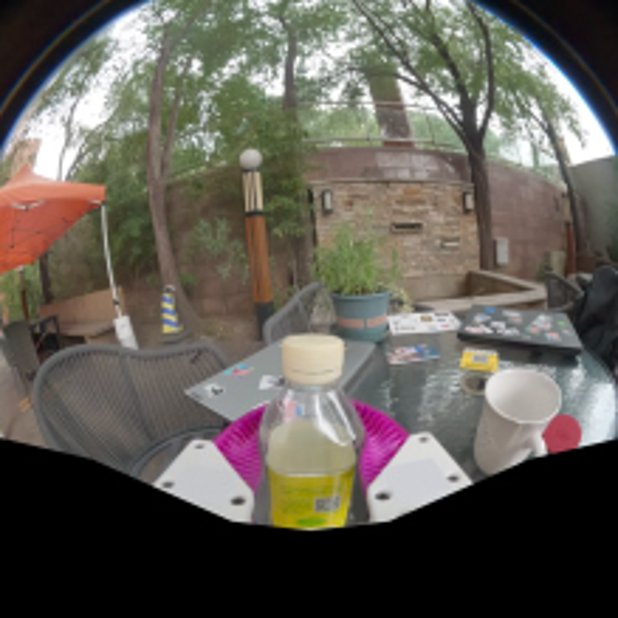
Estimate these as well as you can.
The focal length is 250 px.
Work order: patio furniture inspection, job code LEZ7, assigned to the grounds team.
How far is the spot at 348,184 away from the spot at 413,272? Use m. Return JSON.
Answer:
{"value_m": 1.56}
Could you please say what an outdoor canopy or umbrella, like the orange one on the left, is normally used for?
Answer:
Giving shade and shelter from rain
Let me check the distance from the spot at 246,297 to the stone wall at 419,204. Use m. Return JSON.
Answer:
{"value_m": 2.73}
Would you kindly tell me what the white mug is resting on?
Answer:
The white mug is on the glass-topped table.
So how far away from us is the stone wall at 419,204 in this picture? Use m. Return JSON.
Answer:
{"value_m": 3.09}
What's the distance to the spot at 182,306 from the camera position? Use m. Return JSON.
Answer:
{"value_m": 2.74}
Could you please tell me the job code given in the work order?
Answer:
LEZ7
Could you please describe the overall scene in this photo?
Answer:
This is an outdoor patio with a glass-topped table, woven-back chairs, trees and a wall partly faced with stone. A clear bottle with a pale cap is in the foreground between the gripper's white and magenta parts. A mug, laptops with stickers and a potted plant can also be seen, with an orange canopy off to the left.
